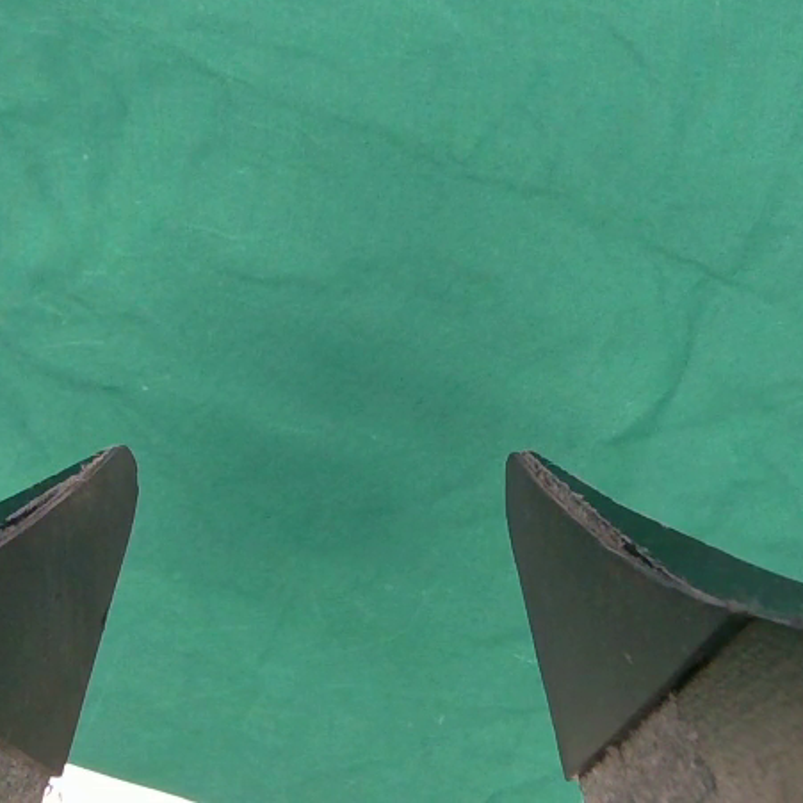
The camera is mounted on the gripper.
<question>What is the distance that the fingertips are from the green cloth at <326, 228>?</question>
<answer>approx 14.6 cm</answer>
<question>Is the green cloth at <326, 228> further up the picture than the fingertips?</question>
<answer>yes</answer>
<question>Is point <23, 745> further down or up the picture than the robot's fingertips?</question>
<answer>down</answer>
